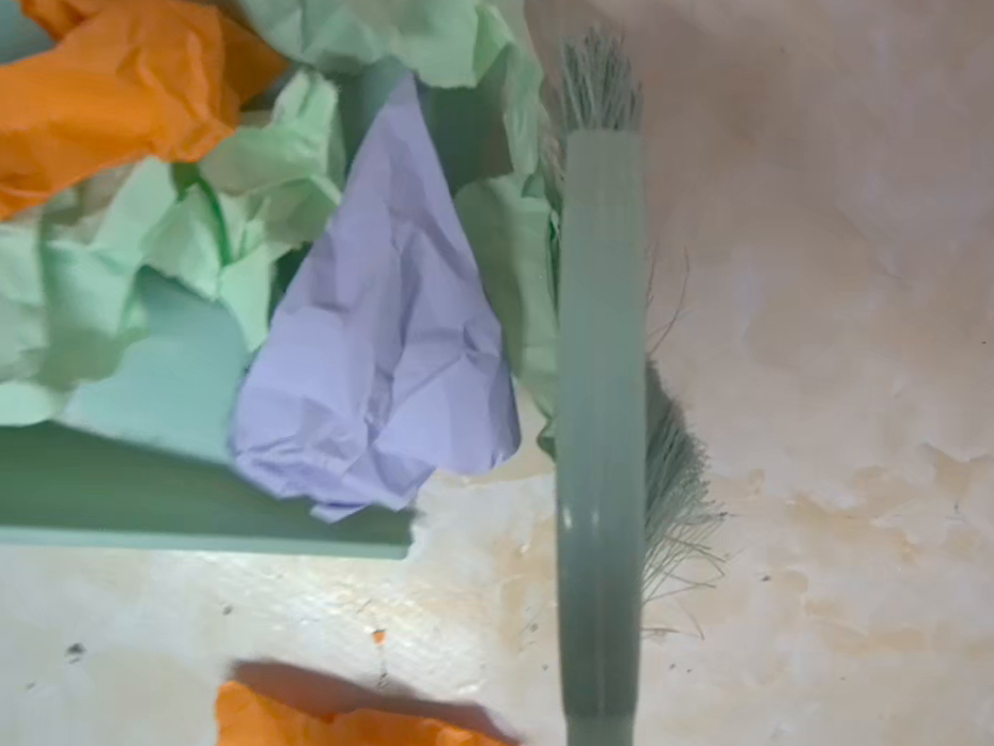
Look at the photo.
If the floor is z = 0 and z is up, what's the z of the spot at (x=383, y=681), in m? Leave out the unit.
0.000
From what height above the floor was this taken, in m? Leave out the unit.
0.187
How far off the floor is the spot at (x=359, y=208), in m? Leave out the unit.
0.034
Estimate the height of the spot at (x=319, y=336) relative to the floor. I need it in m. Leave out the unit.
0.032
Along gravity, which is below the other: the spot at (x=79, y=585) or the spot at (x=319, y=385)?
spot at (x=79, y=585)
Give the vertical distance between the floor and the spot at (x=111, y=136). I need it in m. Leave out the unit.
0.034
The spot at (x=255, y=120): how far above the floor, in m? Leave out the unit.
0.022
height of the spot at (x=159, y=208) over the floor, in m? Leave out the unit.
0.028
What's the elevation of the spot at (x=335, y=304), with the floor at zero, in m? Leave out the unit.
0.034
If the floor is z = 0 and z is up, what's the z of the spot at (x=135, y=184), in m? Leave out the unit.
0.030
